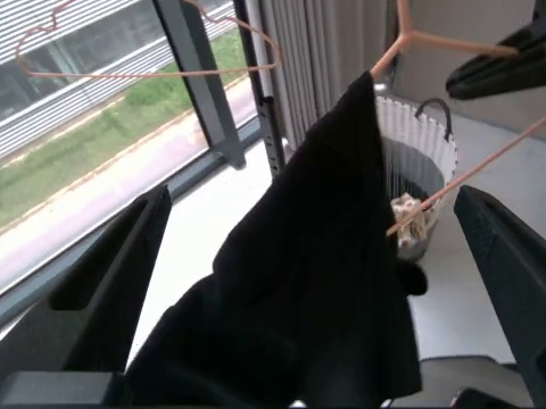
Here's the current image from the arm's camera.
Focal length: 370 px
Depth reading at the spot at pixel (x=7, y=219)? 1.27 metres
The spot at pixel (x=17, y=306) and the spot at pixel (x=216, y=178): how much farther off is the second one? 0.34 metres
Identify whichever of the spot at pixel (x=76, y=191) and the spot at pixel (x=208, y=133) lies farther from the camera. The spot at pixel (x=208, y=133)
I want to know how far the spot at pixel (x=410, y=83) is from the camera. 1.83 metres
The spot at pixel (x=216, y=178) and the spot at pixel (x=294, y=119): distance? 0.43 metres
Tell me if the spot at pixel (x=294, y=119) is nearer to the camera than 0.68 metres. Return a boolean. False
